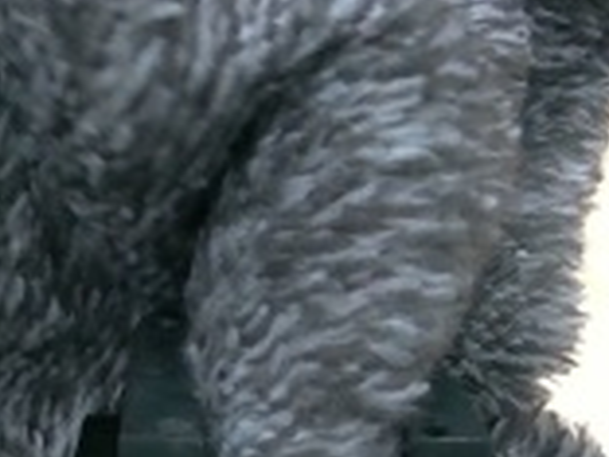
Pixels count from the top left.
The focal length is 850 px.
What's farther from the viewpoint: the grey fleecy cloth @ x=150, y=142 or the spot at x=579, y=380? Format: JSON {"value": "spot at x=579, y=380"}
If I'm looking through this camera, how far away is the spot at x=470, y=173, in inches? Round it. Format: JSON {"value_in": 3}
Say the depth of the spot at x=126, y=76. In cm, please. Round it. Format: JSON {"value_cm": 8}
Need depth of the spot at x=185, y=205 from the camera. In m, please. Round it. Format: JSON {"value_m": 0.09}
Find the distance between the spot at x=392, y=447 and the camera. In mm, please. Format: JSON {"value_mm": 77}
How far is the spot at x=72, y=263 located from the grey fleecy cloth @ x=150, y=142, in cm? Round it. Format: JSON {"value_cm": 2}
